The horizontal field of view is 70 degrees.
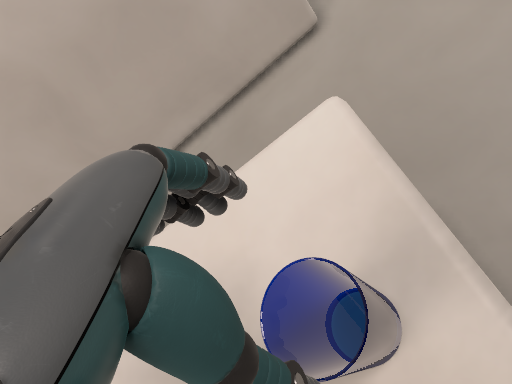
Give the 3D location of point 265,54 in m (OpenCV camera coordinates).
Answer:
(0.027, -0.389, 1.029)

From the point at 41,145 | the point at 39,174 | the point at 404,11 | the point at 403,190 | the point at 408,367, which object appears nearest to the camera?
the point at 408,367

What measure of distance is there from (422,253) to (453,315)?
0.154ft

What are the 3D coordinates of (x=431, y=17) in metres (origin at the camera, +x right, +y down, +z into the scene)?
(0.400, -0.398, 0.829)

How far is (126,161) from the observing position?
12.1cm

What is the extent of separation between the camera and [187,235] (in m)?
0.423

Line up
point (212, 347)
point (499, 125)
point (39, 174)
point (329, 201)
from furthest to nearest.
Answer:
1. point (39, 174)
2. point (499, 125)
3. point (329, 201)
4. point (212, 347)

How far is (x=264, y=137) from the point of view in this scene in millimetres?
989

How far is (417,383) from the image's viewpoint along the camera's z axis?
249mm

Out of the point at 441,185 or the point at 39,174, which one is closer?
the point at 441,185

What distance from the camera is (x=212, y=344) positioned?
10.2 cm

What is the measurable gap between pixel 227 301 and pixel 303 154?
10.87 inches

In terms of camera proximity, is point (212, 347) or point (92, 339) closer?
point (92, 339)

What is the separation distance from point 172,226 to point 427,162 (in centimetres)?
53.1

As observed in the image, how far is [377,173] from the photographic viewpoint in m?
0.319

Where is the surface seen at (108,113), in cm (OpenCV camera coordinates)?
(-40.5, -21.6, 99.8)

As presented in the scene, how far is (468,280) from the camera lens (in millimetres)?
254

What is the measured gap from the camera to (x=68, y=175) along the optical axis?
3.645 ft

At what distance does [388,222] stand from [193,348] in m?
0.237

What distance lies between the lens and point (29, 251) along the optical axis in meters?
0.082

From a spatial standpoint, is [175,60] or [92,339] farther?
[175,60]

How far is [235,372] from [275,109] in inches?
36.85

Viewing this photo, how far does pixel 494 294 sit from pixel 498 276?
422 mm
